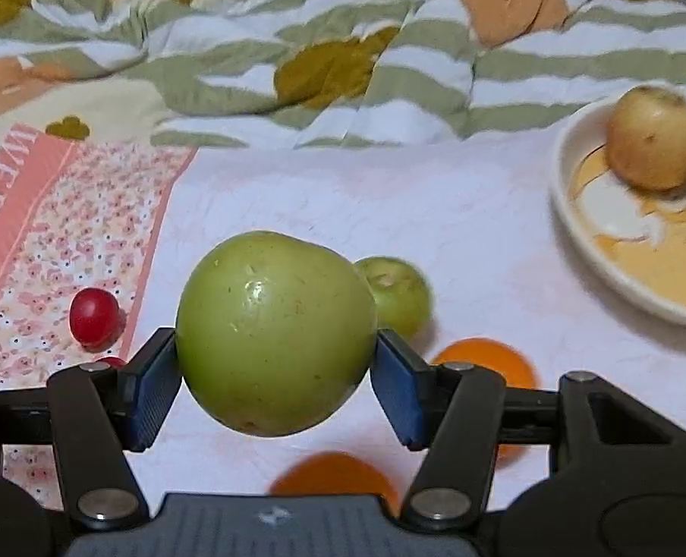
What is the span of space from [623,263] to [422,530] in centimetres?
30.3

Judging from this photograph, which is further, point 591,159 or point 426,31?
point 426,31

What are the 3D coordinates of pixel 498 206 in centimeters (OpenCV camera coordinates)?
(10.1, -4.4, 35.5)

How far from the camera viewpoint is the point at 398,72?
2.220 feet

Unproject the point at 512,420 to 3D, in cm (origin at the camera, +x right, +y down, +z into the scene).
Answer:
(3.0, 2.5, 9.5)

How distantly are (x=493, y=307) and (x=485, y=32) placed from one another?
0.62 metres

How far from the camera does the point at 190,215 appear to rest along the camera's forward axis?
369 mm

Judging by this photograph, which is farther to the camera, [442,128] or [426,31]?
[426,31]

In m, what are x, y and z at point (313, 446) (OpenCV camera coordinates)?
(-0.013, 0.083, 0.270)

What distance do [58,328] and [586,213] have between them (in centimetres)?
33.9

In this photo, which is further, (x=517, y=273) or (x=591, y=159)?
(x=591, y=159)

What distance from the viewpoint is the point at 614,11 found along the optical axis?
0.82 m

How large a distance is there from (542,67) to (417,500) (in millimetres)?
826

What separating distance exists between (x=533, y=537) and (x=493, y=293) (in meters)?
0.27

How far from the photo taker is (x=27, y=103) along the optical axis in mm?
704

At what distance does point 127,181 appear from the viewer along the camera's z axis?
0.40m

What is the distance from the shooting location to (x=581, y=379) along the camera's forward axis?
93mm

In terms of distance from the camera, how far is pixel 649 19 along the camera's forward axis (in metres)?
0.80

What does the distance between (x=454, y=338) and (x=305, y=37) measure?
2.239 feet

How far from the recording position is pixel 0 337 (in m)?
0.31

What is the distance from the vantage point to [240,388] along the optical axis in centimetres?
12.3

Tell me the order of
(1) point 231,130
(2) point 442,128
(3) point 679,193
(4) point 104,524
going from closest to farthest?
(4) point 104,524 < (3) point 679,193 < (2) point 442,128 < (1) point 231,130

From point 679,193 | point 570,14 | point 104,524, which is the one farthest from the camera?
point 570,14
